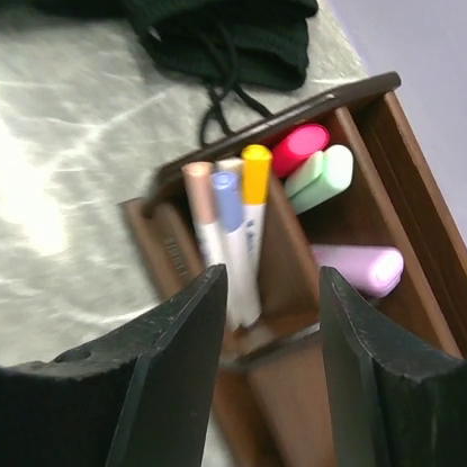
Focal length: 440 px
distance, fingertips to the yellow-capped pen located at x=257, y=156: 8.1 cm
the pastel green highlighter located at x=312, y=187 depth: 22.2 cm
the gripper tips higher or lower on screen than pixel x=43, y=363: higher
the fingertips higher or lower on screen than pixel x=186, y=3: lower
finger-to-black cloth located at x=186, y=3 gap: 23.1 cm
